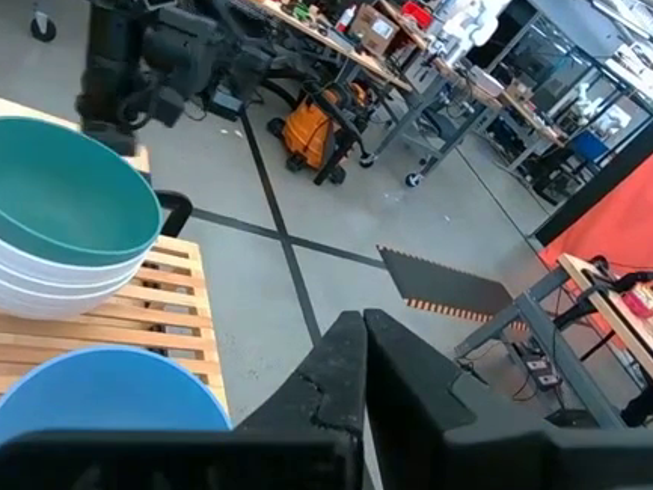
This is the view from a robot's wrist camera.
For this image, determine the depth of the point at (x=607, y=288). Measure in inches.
It's 94 inches away.
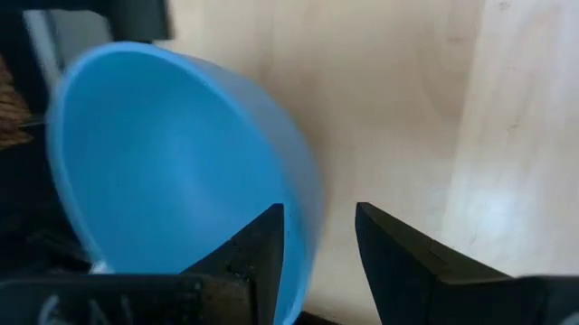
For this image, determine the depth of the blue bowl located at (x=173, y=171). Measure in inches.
It's 8 inches away.
